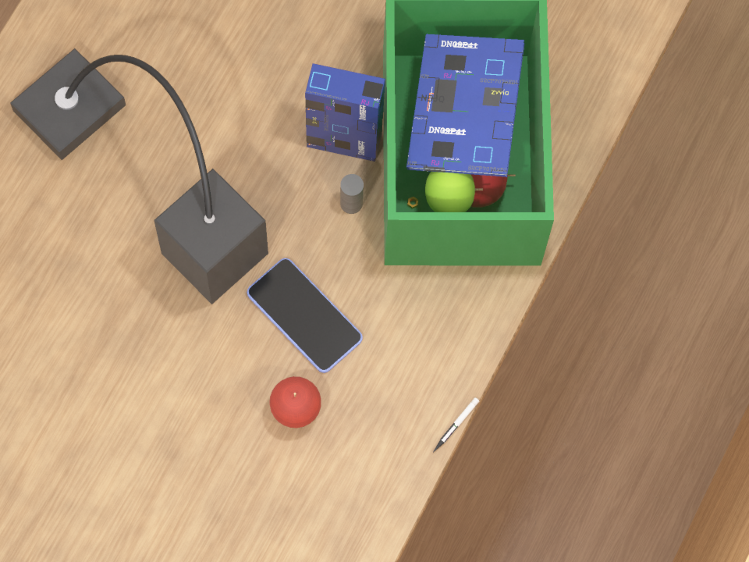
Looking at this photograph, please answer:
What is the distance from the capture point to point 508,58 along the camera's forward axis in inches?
107.12

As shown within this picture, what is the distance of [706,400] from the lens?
370.8 cm

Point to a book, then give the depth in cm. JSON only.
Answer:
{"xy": [466, 105], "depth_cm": 270.7}

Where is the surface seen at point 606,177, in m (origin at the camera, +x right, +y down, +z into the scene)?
(0.407, -0.181, 3.832)

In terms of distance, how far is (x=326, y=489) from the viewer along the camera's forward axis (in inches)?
105.88

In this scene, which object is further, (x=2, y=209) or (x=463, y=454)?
(x=463, y=454)

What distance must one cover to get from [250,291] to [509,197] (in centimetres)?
35.7

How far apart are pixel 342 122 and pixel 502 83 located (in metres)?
0.205

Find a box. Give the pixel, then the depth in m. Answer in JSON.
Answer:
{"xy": [344, 112], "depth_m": 2.692}

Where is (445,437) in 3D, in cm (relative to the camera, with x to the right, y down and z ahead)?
(8.7, 19.4, 270.5)

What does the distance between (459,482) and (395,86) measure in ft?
3.278

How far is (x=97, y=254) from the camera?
2780 mm

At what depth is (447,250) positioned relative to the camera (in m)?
2.730

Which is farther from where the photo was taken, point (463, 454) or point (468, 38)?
point (463, 454)

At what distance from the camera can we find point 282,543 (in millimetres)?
2667

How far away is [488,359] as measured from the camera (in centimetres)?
274.6

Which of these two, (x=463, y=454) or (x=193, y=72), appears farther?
(x=463, y=454)

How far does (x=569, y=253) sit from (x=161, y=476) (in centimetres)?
128.3

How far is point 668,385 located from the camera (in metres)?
3.715
